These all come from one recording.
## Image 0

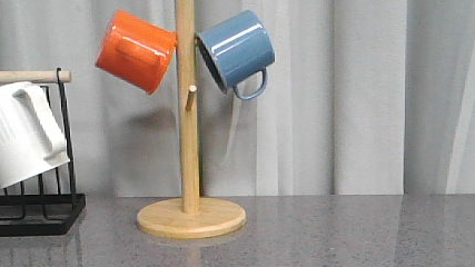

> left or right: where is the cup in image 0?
left
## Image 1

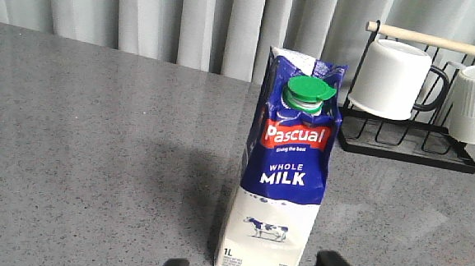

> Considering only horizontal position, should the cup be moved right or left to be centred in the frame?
left
